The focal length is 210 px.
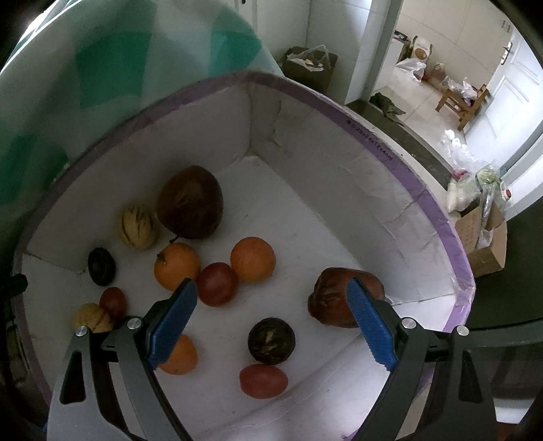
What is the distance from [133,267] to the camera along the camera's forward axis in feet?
0.63

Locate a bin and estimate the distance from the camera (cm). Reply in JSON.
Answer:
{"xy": [311, 68], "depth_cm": 66.6}

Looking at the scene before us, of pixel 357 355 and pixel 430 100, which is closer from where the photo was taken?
pixel 357 355

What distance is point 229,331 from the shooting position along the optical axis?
174mm

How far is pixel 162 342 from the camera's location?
0.213ft

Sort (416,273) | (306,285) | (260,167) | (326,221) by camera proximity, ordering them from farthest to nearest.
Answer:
(260,167) > (326,221) > (306,285) > (416,273)

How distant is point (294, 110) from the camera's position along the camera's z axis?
15.3 cm

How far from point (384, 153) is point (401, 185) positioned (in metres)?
0.02

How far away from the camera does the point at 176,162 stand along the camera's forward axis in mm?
188

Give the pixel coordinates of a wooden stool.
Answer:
(461, 104)

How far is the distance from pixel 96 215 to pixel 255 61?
0.724 feet

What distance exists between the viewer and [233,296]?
17.1 centimetres

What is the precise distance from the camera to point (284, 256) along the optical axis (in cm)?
20.2

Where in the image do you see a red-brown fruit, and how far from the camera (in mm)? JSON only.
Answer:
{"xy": [334, 299], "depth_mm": 144}

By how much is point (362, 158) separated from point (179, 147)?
0.16 meters

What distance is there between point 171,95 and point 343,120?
134mm

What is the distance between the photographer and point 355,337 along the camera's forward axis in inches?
6.74

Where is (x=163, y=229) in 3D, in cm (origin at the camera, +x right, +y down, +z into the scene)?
(-12.1, 0.5, 20.9)

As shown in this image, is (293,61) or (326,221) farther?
(293,61)

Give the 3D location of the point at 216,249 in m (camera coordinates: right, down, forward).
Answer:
(-0.056, 0.024, 0.203)

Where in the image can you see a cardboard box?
(482, 244)
